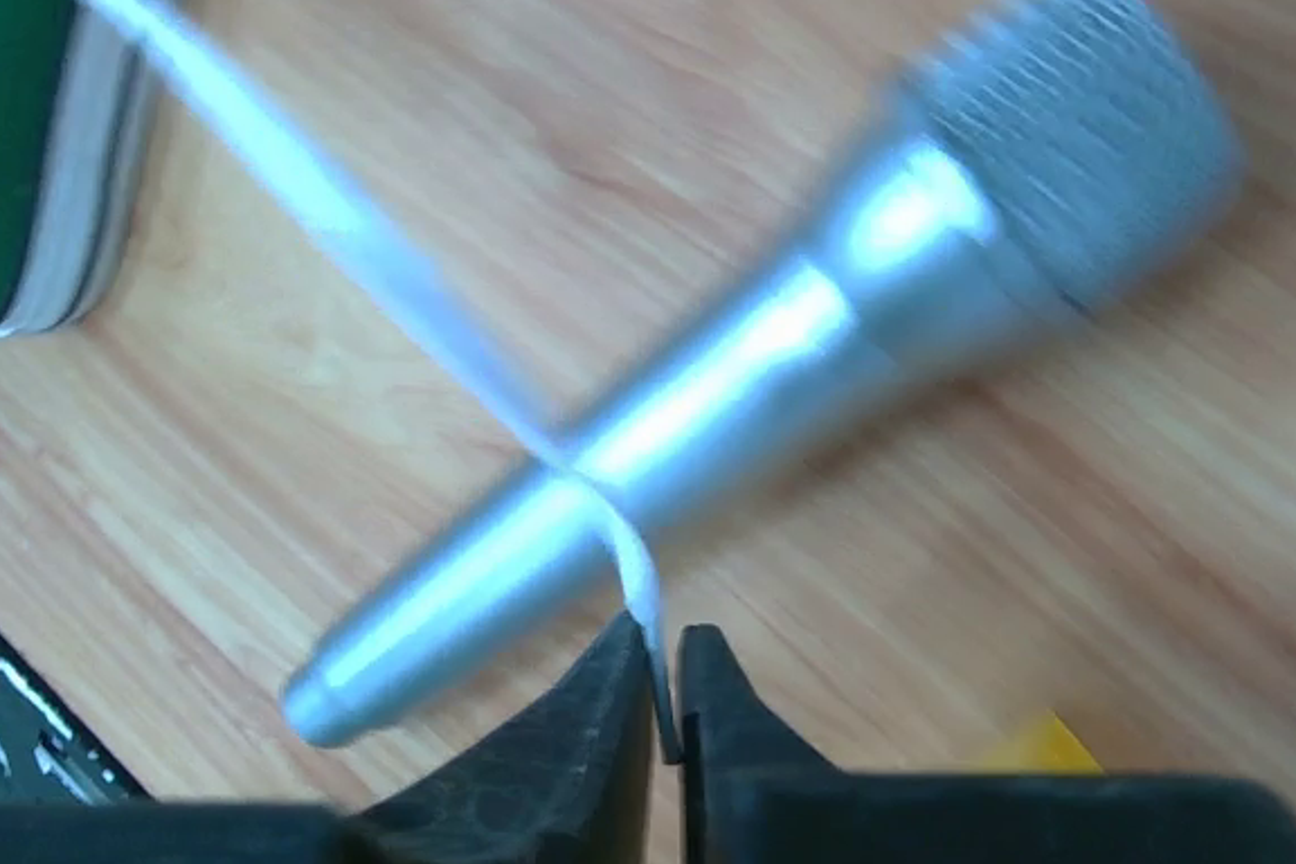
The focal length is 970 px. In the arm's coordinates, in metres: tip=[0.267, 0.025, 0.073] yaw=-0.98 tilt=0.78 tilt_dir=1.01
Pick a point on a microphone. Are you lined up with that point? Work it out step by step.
Microphone: at (1040, 167)
Spot straight below the gripper: (788, 556)
Error right in the picture ≈ 0.051 m
Error up in the picture ≈ 0.068 m
Picture right, in the arm's axes = (cos(yaw), sin(yaw)) = (cos(-0.98), sin(-0.98)) = (0.557, -0.830)
Picture up, in the arm's axes = (-sin(yaw), cos(yaw)) = (0.830, 0.557)
Move = error right * picture right + error up * picture up = 0.051 * (0.557, -0.830) + 0.068 * (0.830, 0.557) = (0.085, -0.004) m
Goal = tip + move = (0.267, 0.025) + (0.085, -0.004) = (0.352, 0.021) m
Length of the move = sqrt(0.085^2 + (-0.004)^2) = 0.085 m
Lined up (within 0.02 m)? 0.085 >= 0.02, so no
